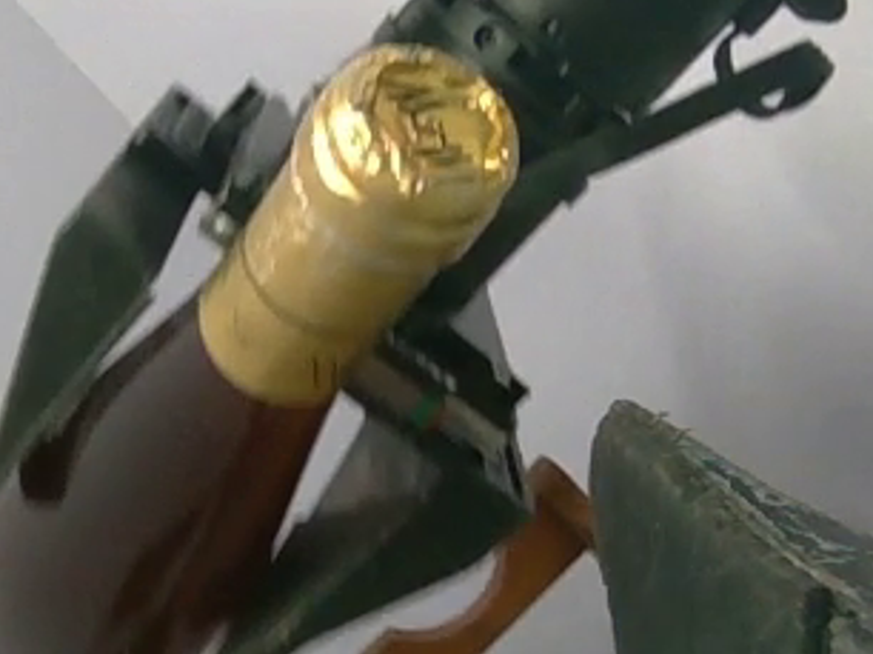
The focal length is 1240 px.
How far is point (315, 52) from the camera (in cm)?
72.1
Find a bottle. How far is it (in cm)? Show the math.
Pixel: (106, 558)
Endpoints: (140, 339), (301, 470)
Apparent size = sqrt((301 - 140)**2 + (470 - 339)**2) = 208 px
True size ~ 3.9 cm
Depth = focal length * true size / apparent size = 1240 * 3.9 / 208 = 23.2 cm
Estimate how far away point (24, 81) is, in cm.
82.4
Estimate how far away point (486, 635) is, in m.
0.563
